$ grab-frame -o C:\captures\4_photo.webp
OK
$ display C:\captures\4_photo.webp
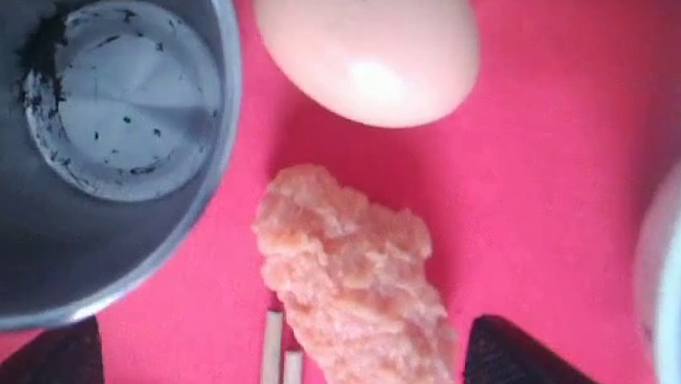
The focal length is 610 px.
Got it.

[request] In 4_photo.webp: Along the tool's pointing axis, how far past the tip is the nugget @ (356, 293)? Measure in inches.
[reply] 1.1 in
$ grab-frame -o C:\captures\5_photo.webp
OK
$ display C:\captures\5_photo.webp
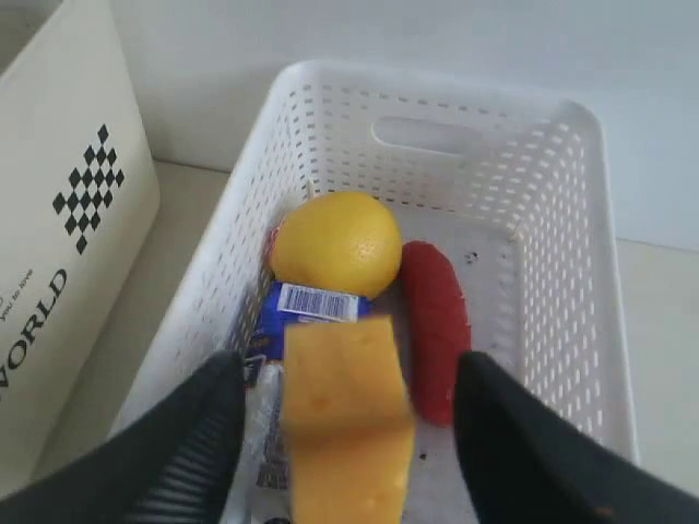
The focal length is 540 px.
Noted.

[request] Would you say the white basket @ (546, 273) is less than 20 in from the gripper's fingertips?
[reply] yes
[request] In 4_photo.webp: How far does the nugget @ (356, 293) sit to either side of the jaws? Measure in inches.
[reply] 0.7 in right
